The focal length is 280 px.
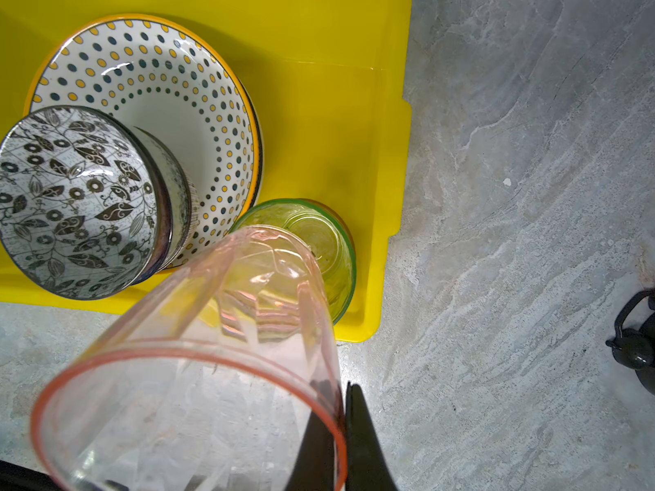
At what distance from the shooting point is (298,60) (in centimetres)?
27.3

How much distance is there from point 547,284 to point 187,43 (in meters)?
0.405

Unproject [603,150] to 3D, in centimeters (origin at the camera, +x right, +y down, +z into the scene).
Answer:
(28.0, -9.1, 26.7)

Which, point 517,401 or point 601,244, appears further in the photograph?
point 517,401

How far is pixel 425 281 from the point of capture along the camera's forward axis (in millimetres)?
295

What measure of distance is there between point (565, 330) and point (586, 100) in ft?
0.731

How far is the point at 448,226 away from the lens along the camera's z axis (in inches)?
11.33

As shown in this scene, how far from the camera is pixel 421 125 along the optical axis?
281 millimetres

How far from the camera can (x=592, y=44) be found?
10.21 inches

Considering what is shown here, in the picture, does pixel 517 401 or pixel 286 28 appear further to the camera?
pixel 517 401

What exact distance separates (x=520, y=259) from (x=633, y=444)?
9.20 inches

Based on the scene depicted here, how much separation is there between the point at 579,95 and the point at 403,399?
348mm

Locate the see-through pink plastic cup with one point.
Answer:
[189,361]

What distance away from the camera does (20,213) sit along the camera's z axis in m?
0.200

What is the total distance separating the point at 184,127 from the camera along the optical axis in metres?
0.266

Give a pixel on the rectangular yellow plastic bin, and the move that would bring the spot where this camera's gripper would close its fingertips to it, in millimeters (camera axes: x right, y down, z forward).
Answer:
(385, 148), offset (38, -113, 97)

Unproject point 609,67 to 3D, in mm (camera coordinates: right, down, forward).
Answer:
(280, -166, 260)

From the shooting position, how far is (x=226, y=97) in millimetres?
252

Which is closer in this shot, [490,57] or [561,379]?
[490,57]
